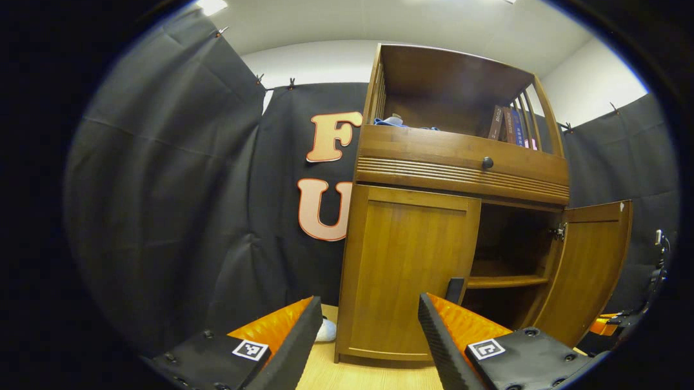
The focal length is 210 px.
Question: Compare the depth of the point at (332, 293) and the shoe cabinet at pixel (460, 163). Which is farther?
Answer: point at (332, 293)

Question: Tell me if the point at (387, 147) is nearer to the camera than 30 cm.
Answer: No

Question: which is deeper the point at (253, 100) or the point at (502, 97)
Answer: point at (253, 100)

